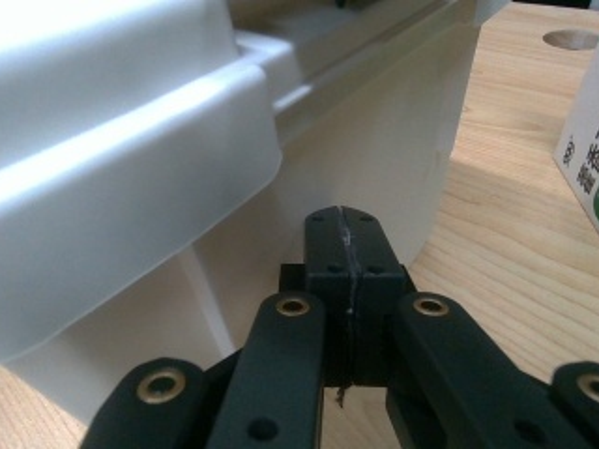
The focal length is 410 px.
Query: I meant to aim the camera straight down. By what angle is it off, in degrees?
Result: 46°.
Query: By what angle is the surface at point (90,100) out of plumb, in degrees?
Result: 6°.
